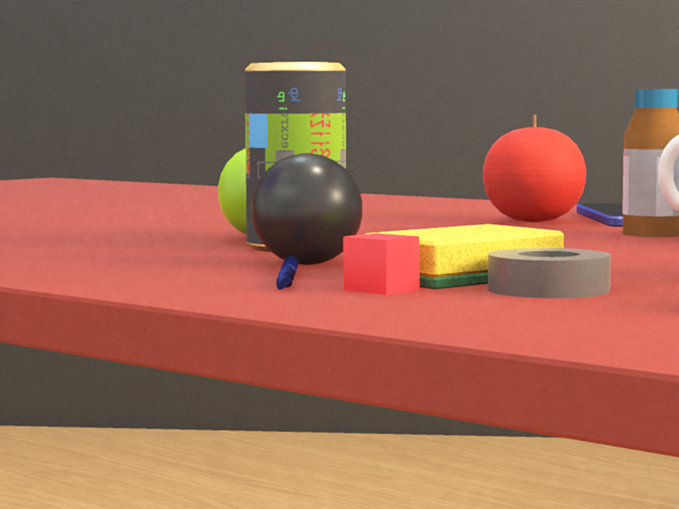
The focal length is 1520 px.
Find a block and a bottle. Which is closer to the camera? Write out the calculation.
Block: at (381, 263), depth ~ 77.4 cm
Bottle: at (644, 165), depth ~ 107.7 cm
Compare the depths: 77.4 < 107.7
Closer: block
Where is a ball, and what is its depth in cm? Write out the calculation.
Position in the image: (306, 208)
Edge pixels: (272, 252), (340, 165)
Apparent span = sqrt((340 - 272)**2 + (252 - 165)**2) = 110 px
Real span ~ 6.5 cm
Depth = focal length * real span / apparent span = 1520 * 6.5 / 110 = 89.8 cm
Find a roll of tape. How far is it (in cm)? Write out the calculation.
Position in the image: (549, 273)
Edge pixels: (488, 273), (610, 273)
Apparent span = 610 - 488 = 122 px
Real span ~ 6.1 cm
Depth = focal length * real span / apparent span = 1520 * 6.1 / 122 = 76.0 cm
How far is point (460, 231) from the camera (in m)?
0.850
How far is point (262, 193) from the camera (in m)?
0.891
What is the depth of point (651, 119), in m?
1.077
